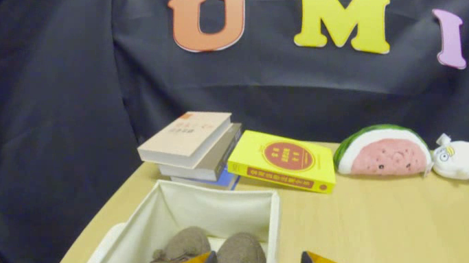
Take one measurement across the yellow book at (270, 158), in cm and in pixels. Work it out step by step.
Actual size ≈ 26.1 cm
Edge pixels: (232, 150), (334, 172)
Apparent size = √((334 − 232)² + (172 − 150)²) = 104 px
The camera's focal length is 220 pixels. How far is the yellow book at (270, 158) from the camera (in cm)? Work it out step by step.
Depth = focal length × actual size / apparent size = 220 × 26.1 / 104 = 55.2 cm
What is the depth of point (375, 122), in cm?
78.8
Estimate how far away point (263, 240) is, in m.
0.344
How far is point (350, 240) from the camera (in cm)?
38.1
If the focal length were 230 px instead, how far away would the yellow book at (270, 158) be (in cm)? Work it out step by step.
Depth = focal length × actual size / apparent size = 230 × 26.1 / 104 = 57.7 cm
